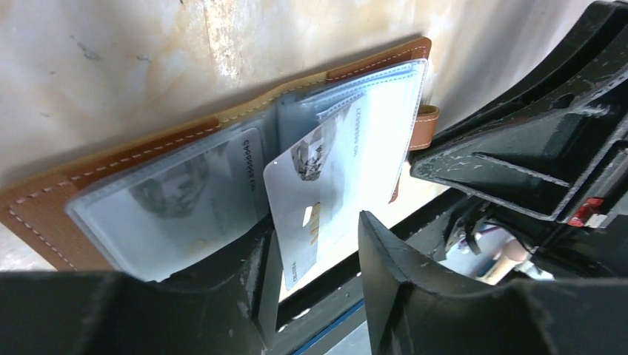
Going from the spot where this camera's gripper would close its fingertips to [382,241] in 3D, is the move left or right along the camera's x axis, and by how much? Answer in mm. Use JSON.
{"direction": "right", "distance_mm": 20}

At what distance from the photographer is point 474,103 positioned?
8.49 inches

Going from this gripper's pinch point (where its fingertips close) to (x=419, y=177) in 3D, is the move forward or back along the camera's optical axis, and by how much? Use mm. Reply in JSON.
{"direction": "forward", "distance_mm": 44}

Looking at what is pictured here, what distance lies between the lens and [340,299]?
27.8 centimetres

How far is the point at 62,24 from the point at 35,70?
0.01 metres

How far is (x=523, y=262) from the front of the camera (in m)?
0.72

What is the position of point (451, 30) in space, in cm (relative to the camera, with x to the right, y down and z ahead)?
(6.4, -7.1, 15.3)

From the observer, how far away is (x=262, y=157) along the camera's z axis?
11.9 centimetres

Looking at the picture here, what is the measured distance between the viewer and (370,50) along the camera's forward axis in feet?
0.42

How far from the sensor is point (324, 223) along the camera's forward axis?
0.16 metres

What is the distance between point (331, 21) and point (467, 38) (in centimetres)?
9.4

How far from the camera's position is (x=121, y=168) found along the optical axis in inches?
3.66

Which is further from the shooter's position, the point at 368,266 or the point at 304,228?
the point at 304,228

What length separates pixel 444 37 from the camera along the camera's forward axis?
0.15 metres

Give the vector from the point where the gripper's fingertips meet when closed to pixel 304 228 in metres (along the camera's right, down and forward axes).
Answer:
(-0.007, 0.004, 0.000)

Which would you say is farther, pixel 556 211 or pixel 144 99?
pixel 556 211

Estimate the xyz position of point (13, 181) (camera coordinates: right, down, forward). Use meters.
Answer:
(-0.077, 0.001, 0.079)

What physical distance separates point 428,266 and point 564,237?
33.3 centimetres

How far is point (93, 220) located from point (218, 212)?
0.129 feet

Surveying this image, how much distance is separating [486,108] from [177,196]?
6.66 inches

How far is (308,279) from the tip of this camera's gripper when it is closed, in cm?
8.8

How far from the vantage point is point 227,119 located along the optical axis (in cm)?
10.6

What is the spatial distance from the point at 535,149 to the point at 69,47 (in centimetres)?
19.7

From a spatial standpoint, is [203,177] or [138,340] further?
[203,177]

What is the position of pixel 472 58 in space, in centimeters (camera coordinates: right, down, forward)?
(8.7, -6.7, 18.0)

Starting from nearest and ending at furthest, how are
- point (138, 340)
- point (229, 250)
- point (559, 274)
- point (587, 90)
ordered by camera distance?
point (138, 340) → point (229, 250) → point (587, 90) → point (559, 274)

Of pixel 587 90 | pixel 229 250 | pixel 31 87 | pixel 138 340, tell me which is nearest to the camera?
pixel 138 340
